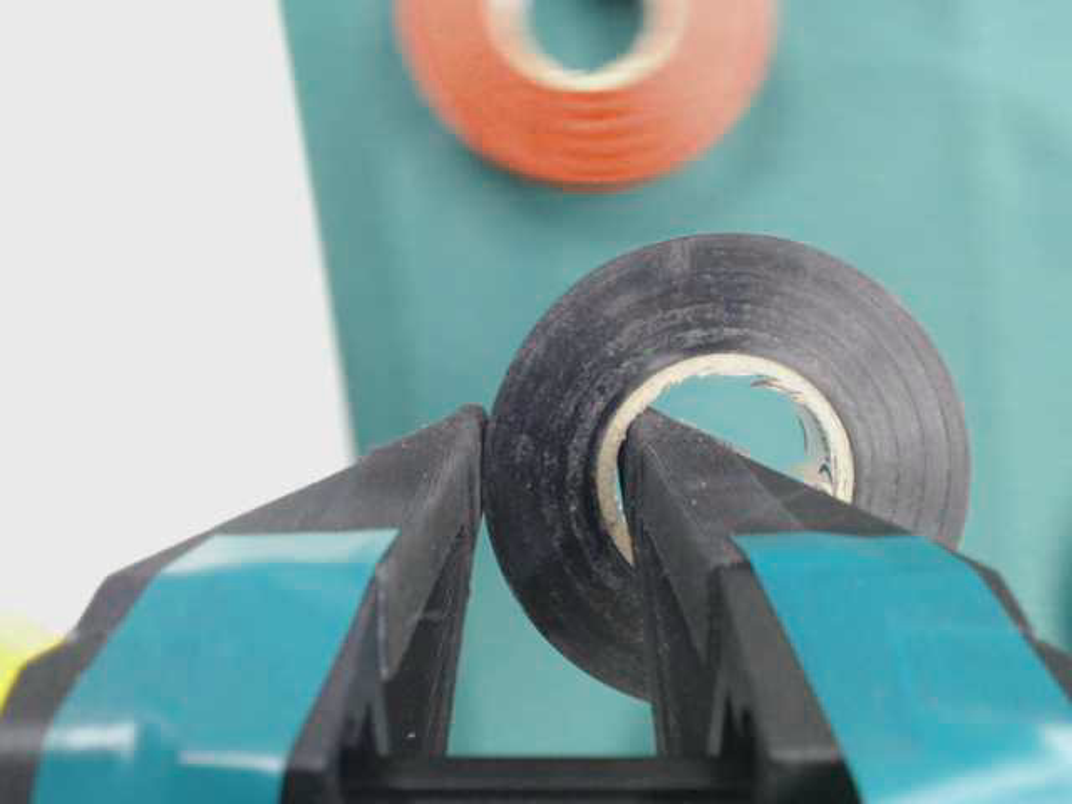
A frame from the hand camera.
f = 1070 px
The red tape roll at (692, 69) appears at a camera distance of 0.22 m.
